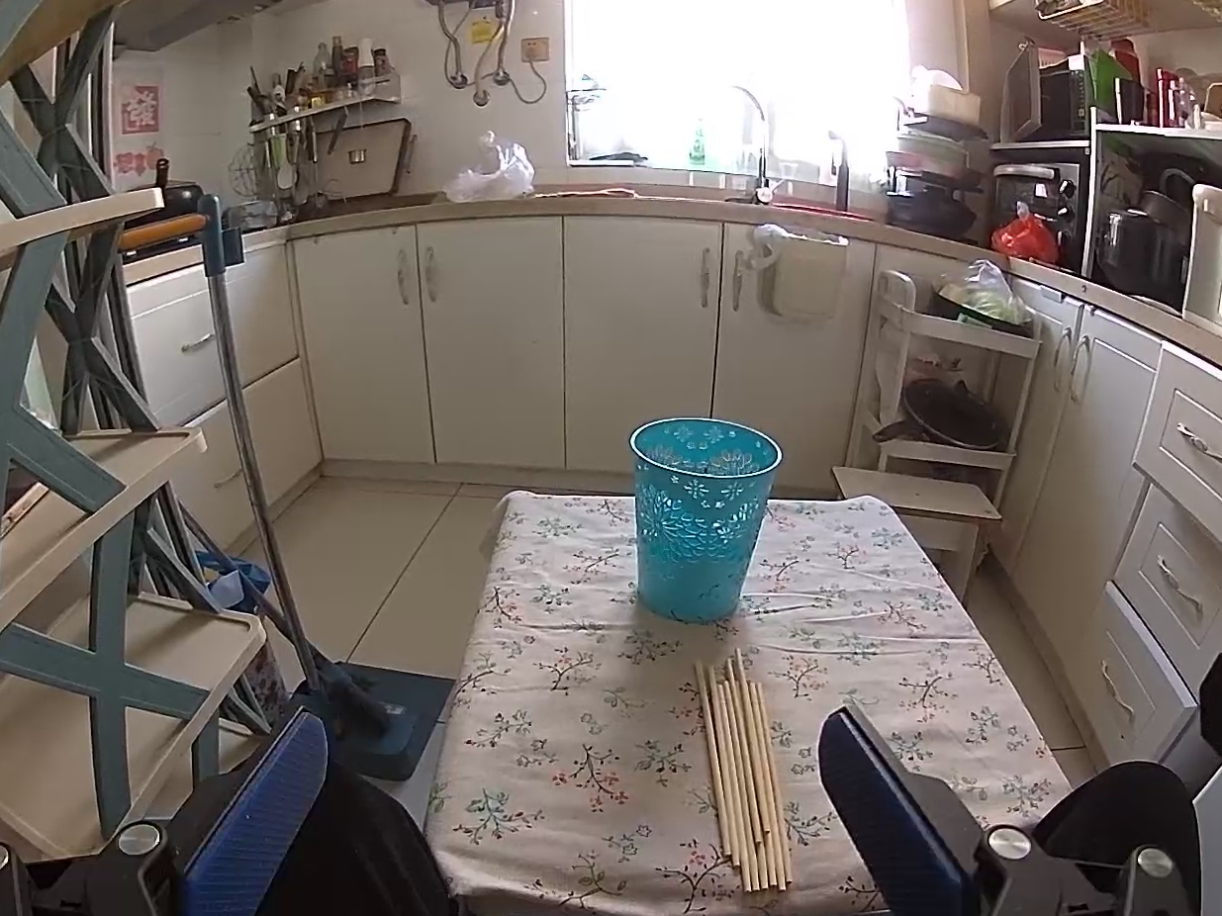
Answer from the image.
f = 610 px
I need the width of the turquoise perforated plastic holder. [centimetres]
11.4 cm
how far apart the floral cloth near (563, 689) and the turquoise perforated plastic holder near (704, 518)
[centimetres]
18.2 cm
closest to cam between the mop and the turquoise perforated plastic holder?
The turquoise perforated plastic holder
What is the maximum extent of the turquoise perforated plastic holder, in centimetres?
19.9 cm
